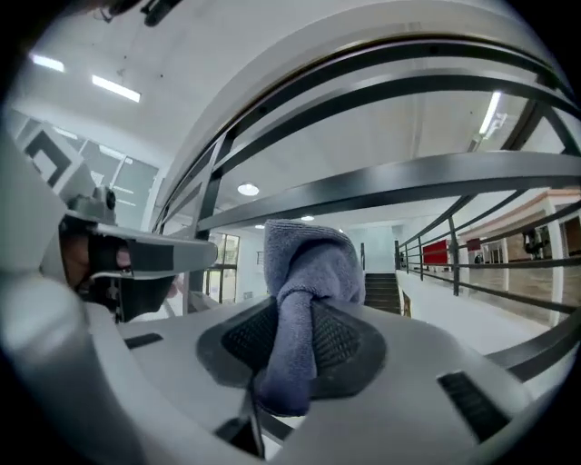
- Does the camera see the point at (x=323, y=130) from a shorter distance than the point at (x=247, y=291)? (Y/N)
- Y
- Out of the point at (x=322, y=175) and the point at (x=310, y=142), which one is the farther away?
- the point at (x=322, y=175)
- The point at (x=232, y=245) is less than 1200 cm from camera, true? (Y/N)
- Y
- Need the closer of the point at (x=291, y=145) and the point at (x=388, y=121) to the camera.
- the point at (x=388, y=121)
